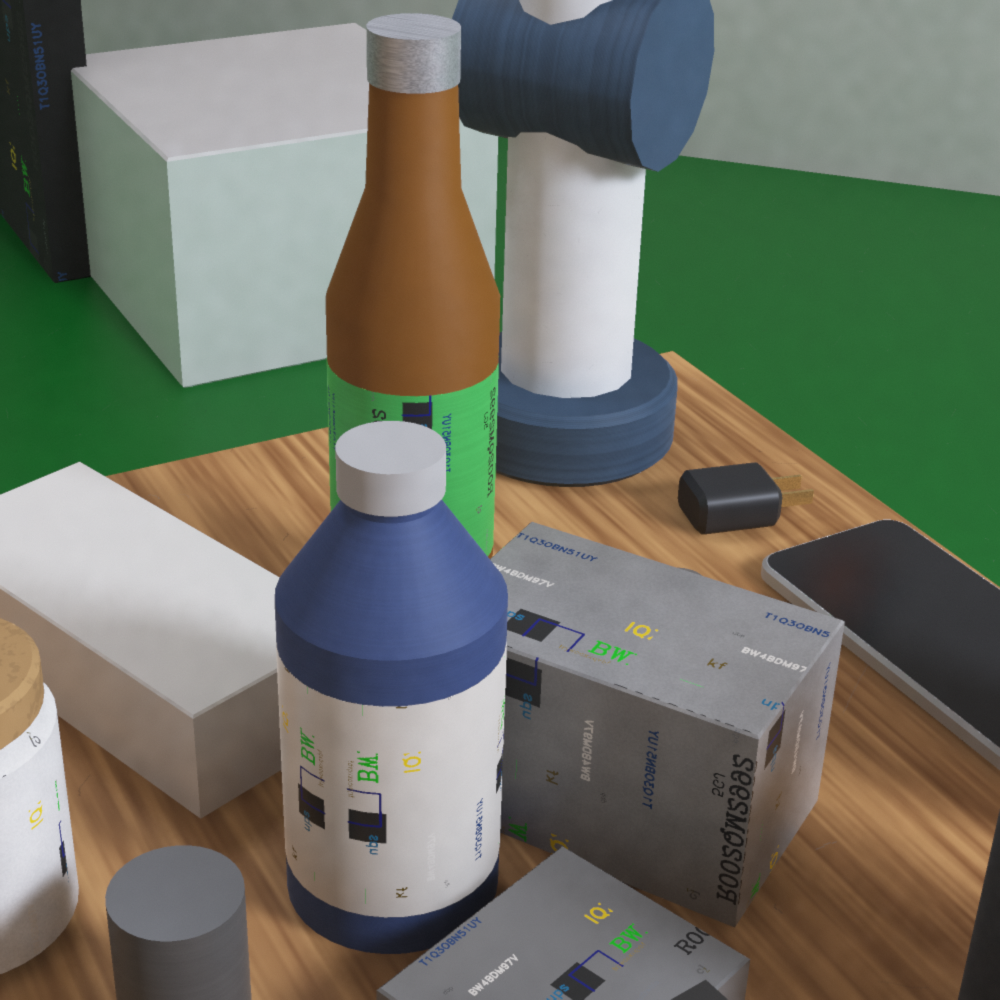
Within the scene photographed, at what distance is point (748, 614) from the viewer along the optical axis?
0.560 meters

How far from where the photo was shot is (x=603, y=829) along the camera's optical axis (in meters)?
0.553

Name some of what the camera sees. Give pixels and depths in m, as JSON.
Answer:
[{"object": "bottle", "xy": [391, 703], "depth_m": 0.483}]

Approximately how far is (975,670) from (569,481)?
199 mm

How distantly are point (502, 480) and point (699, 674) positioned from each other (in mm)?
260

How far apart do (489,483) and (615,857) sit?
14.6 centimetres

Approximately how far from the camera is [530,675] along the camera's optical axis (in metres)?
0.540

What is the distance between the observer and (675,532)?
2.440ft

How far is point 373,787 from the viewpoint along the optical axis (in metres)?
0.498

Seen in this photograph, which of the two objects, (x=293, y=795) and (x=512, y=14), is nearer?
(x=293, y=795)

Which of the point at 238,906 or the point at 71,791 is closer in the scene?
the point at 238,906

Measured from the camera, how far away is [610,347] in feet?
2.511

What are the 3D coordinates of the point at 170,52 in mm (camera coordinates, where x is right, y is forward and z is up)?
(-513, 2758, 696)

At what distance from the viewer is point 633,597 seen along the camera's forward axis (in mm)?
566

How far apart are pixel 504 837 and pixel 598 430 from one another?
0.760 ft

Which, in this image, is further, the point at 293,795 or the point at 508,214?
the point at 508,214

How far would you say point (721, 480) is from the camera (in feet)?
2.436

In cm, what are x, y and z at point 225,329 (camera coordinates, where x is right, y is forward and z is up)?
(-38.9, 250.9, 24.1)
